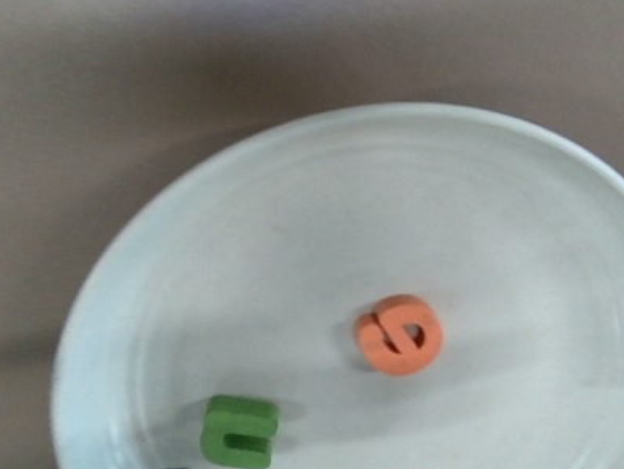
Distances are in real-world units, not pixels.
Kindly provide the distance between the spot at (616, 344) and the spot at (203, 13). About 16.1 centimetres.
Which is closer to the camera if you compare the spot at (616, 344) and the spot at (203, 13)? The spot at (203, 13), I think.
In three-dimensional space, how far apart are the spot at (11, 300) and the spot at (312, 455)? Estimated: 11.0 centimetres.
